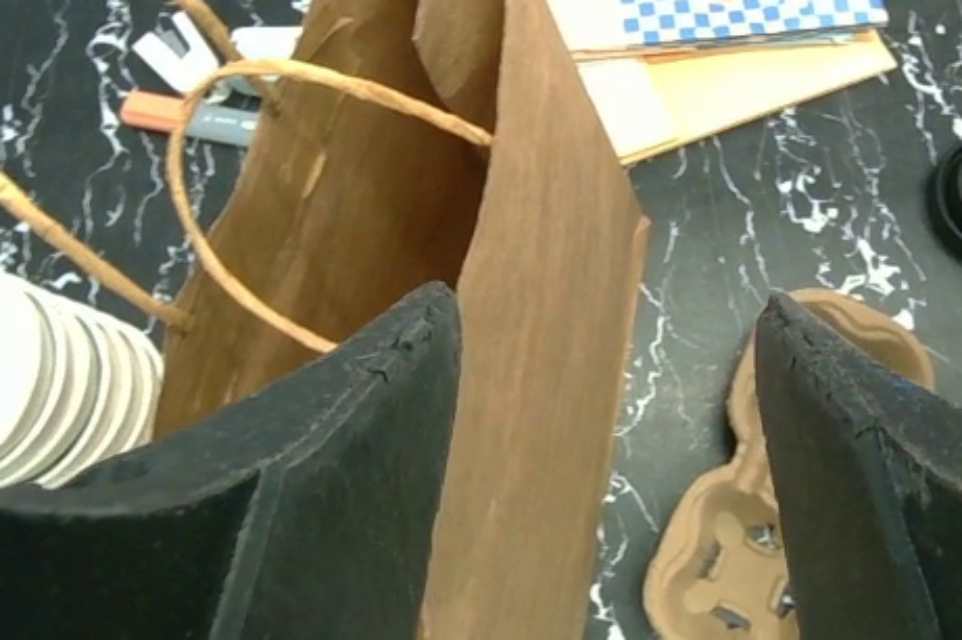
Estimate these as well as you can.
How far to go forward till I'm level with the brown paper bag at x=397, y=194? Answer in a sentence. The brown paper bag is 17.0 centimeters ahead.
